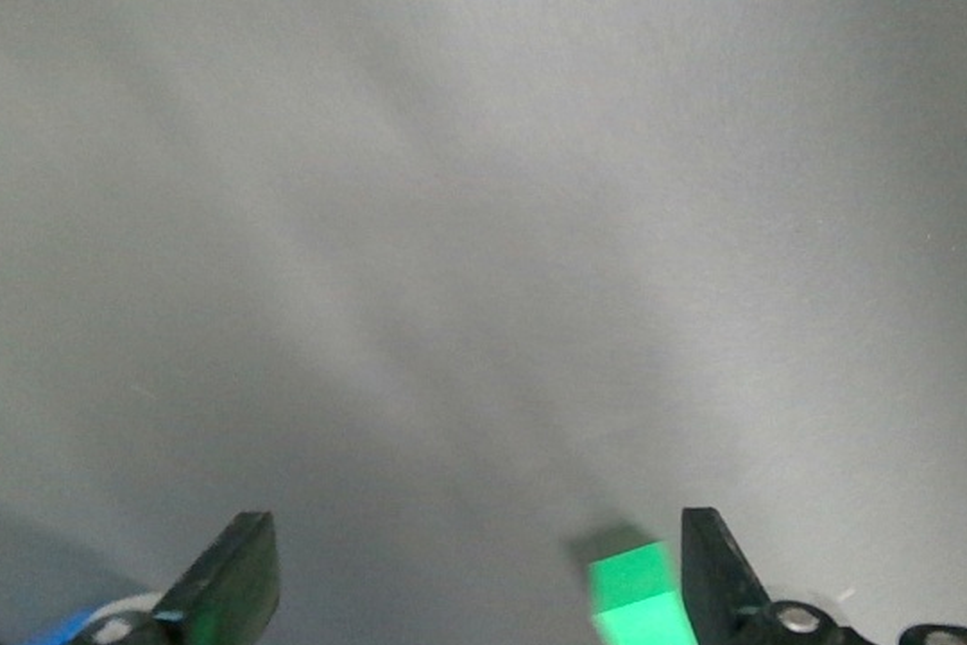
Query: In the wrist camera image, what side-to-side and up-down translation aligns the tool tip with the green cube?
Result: The offset is 0.063 meters to the right and 0.091 meters down.
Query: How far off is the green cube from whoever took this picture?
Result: About 0.308 meters from the camera.
